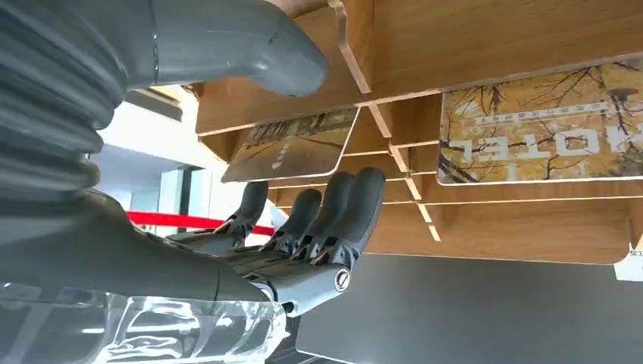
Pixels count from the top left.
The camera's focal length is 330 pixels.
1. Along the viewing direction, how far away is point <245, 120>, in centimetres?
~15.8 cm.
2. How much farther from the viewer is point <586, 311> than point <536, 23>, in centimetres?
~11.7 cm.
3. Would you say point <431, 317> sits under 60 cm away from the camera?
Yes.
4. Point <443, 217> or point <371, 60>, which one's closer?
Point <371, 60>.
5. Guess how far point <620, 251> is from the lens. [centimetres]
~17.0 cm.
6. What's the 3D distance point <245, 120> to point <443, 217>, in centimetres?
~13.9 cm.
